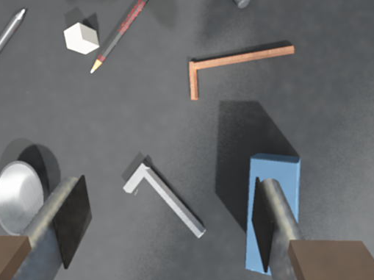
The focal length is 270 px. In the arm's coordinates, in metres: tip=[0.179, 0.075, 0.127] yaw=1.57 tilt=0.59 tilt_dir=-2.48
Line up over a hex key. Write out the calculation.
Hex key: pixel (165, 194)
Where the gripper would land: (239, 163)
Gap right in the picture ≈ -0.059 m
Gap up in the picture ≈ -0.027 m
Picture right, in the arm's axes = (cos(yaw), sin(yaw)) = (cos(1.57), sin(1.57)) = (0.001, 1.000)
Picture up, in the arm's axes = (-sin(yaw), cos(yaw)) = (-1.000, 0.001)
Move = gap right × picture right + gap up × picture up = -0.059 × (0.001, 1.000) + (-0.027) × (-1.000, 0.001) = (0.027, -0.059) m
Goal = tip + move = (0.179, 0.075) + (0.027, -0.059) = (0.206, 0.016) m
Distance to move = √(0.027² + (-0.059)²) = 0.065 m
Lined up already (within 0.02 m)? 0.065 ≥ 0.02, so no
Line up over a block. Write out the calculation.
Block: pixel (81, 38)
Where the gripper would land: (239, 163)
Gap right in the picture ≈ -0.143 m
Gap up in the picture ≈ 0.111 m
Picture right, in the arm's axes = (cos(yaw), sin(yaw)) = (cos(1.57), sin(1.57)) = (0.001, 1.000)
Picture up, in the arm's axes = (-sin(yaw), cos(yaw)) = (-1.000, 0.001)
Move = gap right × picture right + gap up × picture up = -0.143 × (0.001, 1.000) + 0.111 × (-1.000, 0.001) = (-0.111, -0.143) m
Goal = tip + move = (0.179, 0.075) + (-0.111, -0.143) = (0.068, -0.068) m
Distance to move = √((-0.111)² + (-0.143)²) = 0.181 m
Lined up already (within 0.02 m)? 0.181 ≥ 0.02, so no
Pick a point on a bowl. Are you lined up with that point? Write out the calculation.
Bowl: pixel (19, 195)
Where the gripper would land: (239, 163)
Gap right in the picture ≈ -0.245 m
Gap up in the picture ≈ -0.048 m
Picture right, in the arm's axes = (cos(yaw), sin(yaw)) = (cos(1.57), sin(1.57)) = (0.001, 1.000)
Picture up, in the arm's axes = (-sin(yaw), cos(yaw)) = (-1.000, 0.001)
Move = gap right × picture right + gap up × picture up = -0.245 × (0.001, 1.000) + (-0.048) × (-1.000, 0.001) = (0.048, -0.245) m
Goal = tip + move = (0.179, 0.075) + (0.048, -0.245) = (0.227, -0.170) m
Distance to move = √(0.048² + (-0.245)²) = 0.250 m
Lined up (within 0.02 m)? 0.250 ≥ 0.02, so no
